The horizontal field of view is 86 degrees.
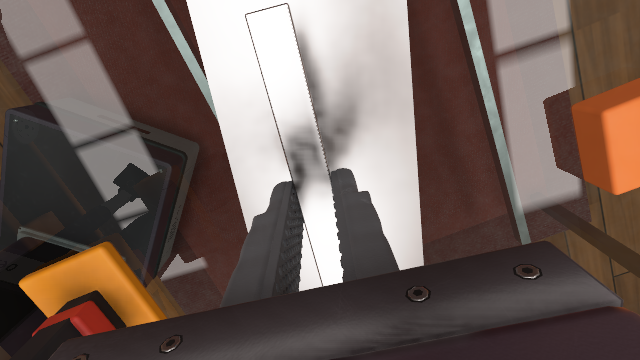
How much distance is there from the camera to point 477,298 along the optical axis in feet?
0.20

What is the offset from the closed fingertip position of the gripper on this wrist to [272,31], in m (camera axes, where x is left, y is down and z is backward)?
(0.019, -0.074, 0.034)

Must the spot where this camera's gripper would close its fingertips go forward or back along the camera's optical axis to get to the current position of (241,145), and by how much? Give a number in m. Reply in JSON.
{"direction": "forward", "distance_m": 0.031}

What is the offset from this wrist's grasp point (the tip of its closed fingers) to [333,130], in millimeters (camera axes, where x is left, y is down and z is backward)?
(-10, -39, -28)

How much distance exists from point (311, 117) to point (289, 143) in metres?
0.02

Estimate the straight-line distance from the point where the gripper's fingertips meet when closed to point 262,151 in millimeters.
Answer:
55

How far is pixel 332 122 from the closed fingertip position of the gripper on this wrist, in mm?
52

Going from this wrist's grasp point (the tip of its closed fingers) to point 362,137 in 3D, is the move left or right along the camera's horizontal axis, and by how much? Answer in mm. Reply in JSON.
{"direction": "right", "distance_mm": 29}

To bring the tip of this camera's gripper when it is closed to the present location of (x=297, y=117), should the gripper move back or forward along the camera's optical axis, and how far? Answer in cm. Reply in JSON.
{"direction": "back", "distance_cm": 2.1}

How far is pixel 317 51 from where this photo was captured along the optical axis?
198mm

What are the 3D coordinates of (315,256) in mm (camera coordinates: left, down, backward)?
(3, 43, -191)

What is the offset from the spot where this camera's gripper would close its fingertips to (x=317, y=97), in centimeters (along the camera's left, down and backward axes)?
(0.0, -5.8, -2.1)

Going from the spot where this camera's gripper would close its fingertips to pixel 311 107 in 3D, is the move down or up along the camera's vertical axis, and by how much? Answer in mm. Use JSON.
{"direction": "up", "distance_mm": 43}

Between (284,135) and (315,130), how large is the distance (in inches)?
0.61

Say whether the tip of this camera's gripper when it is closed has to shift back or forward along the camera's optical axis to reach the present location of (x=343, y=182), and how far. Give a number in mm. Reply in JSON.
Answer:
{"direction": "back", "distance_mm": 26}

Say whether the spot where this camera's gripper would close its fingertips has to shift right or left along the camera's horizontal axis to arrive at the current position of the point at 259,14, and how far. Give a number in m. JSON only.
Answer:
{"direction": "left", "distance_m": 0.025}

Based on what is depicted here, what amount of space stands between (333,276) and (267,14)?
5.48 inches

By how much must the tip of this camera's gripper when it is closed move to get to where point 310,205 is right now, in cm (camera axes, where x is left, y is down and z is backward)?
(0.3, 0.5, 0.5)

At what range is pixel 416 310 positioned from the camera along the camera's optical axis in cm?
6.2

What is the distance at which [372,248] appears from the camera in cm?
10.2
